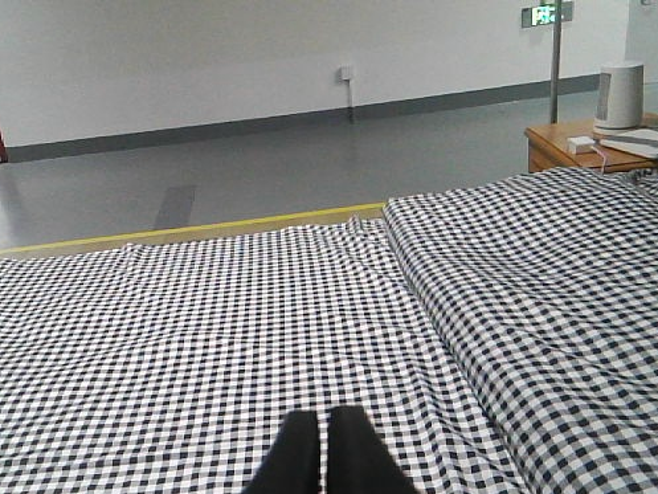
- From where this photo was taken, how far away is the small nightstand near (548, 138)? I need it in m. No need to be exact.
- around 1.9 m
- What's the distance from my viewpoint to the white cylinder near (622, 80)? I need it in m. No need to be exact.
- around 1.8 m
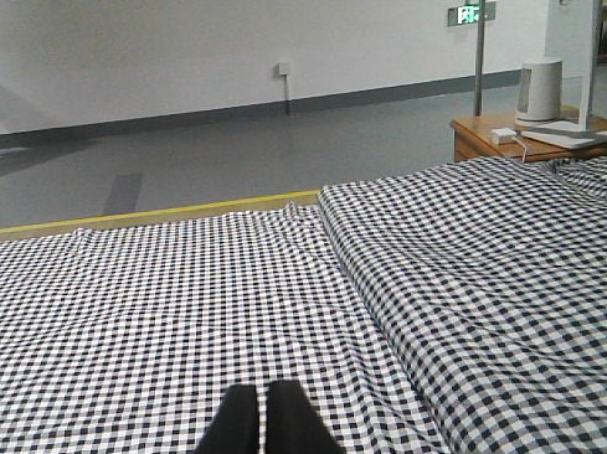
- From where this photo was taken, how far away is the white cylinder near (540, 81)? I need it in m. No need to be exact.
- around 1.8 m
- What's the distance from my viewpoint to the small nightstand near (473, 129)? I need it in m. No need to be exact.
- around 1.9 m
